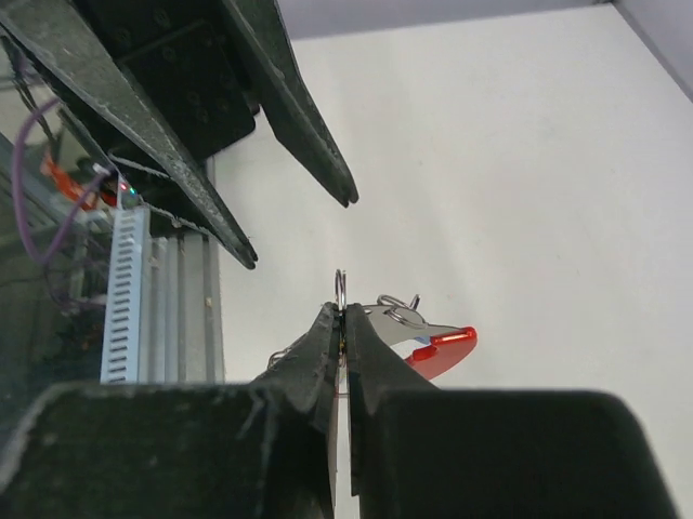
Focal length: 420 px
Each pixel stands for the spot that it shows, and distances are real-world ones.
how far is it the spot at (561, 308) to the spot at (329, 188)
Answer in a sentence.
A straight line from the spot at (561, 308) to the spot at (329, 188) would be 40.8 centimeters long.

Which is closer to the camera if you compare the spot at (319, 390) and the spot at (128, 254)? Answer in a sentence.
Checking the spot at (319, 390) against the spot at (128, 254), the one with less depth is the spot at (319, 390).

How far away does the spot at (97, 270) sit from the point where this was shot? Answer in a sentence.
Along the camera's viewing axis, the spot at (97, 270) is 50.1 centimeters out.

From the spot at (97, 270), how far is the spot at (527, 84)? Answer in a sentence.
The spot at (97, 270) and the spot at (527, 84) sit about 65.2 centimeters from each other.

